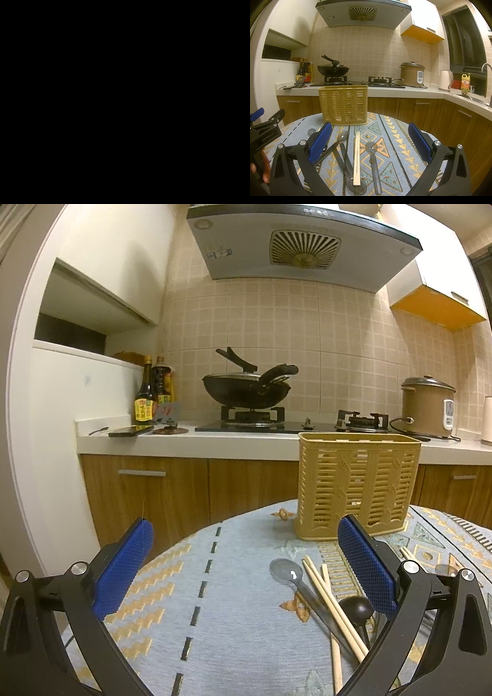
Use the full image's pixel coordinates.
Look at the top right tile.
Prompt: What's the z-distance of the kettle located at (445, 80) from the camera? Use millimetres. Answer in JSON.
Response: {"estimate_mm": 781}

Prompt: i need the depth for the tan slotted utensil basket located at (344, 105)
Use millimetres. Answer in JSON.
Response: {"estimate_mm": 328}

Prompt: i need the depth for the grey spoon located at (374, 160)
Use millimetres. Answer in JSON.
Response: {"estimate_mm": 195}

Prompt: I'd like the distance from the camera to the blue patterned cloth located at (401, 150). Use millimetres. Answer in JSON.
Response: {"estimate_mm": 221}

Prompt: How far does the spot at pixel (304, 77) lie from the point of view of this shot? Use millimetres. Answer in JSON.
Response: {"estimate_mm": 553}

Prompt: Which is further into the scene, the wok located at (333, 71) or the rice cooker located at (412, 74)? Answer in JSON.
Response: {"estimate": "rice cooker"}

Prompt: depth check: the spot at pixel (450, 99) beyond the spot at pixel (365, 35)? Answer in JSON.
Response: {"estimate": false}

